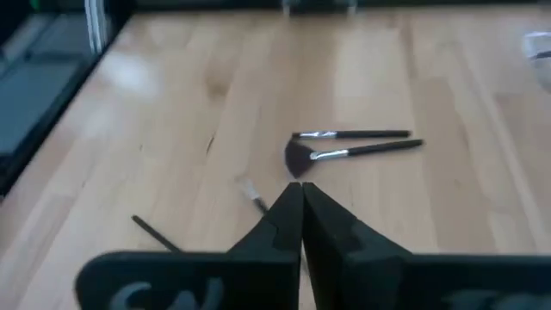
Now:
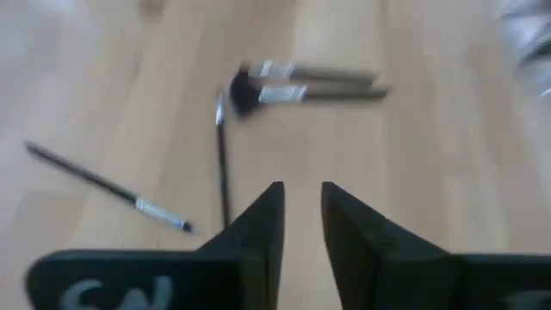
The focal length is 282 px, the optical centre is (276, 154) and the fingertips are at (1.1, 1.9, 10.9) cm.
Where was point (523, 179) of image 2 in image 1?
out of view
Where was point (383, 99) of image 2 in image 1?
[420, 150]
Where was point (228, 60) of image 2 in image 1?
[282, 130]
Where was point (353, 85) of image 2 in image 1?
[391, 140]
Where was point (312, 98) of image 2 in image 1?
[356, 154]
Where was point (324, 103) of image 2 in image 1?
[367, 157]
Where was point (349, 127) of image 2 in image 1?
[391, 177]
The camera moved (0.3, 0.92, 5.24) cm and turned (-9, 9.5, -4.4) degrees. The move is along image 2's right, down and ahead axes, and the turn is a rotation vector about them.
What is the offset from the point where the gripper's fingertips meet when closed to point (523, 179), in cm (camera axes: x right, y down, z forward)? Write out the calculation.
Match in image 1: out of view, so can't triangulate
Depth ≈ 25.0 cm
Right of the camera ≈ 22.3 cm
Down from the camera ≈ 2.3 cm
From the fingertips = (right, down, depth) - fingertips = (22.3, 2.3, 25.0) - (1.1, 1.9, 10.9) = (21.2, 0.4, 14.1) cm
Between the fingers? no
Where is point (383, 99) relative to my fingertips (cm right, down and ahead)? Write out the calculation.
Match in image 1: (420, 150)
Lens distortion: small
With the camera's turn undone = (420, 150) rotated by (9, -9.5, 4.4) degrees = (368, 116)
Shift in y = 116 - 99 = 17 px
Pixels from centre = 116 - 154 = -38 px
Depth = (focal length · move down - pixels from centre · move ahead) / shift = (282 · 0.92 - (-38) · 5.24) / 17 = (259.44 - (-199.12)) / 17 = 458.56 / 17 = 27.0 cm
Right of the camera = (x - centre x) · depth / focal length = (383 - 276) · 27.0 / 282 = 10.2 cm
Down from the camera = (y - centre y) · depth / focal length = (99 - 154) · 27.0 / 282 = -5.3 cm
From the fingertips = (right, down, depth) - fingertips = (10.2, -5.3, 27.0) - (1.1, 1.9, 10.9) = (9.1, -7.2, 16.1) cm
Between the fingers? no
